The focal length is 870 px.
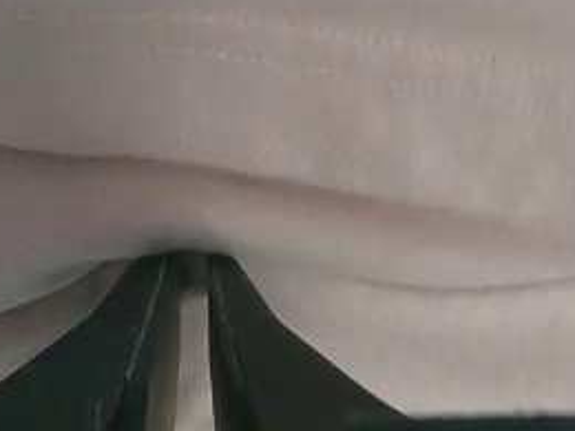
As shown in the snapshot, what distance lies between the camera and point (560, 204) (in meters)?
0.162

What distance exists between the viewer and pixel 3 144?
0.436 feet

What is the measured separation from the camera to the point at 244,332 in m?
0.103

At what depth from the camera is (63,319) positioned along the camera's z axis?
154 mm

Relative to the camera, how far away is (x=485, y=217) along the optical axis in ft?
0.523

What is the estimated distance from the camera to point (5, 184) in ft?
0.448

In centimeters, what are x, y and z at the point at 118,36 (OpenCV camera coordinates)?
(-2.6, -2.7, 12.8)

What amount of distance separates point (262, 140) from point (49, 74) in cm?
3.6

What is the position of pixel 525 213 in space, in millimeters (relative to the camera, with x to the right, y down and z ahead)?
(42, -1, 161)

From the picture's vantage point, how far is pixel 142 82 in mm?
132

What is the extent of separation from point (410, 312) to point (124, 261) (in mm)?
58

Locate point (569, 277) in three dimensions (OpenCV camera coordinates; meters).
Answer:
(0.056, 0.012, 0.181)

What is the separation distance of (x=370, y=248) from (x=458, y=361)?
0.136 feet

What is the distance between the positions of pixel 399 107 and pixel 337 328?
46mm

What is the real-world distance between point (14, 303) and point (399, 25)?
0.080 meters

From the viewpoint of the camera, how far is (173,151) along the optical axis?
0.139 m

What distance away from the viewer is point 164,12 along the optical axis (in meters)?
0.129
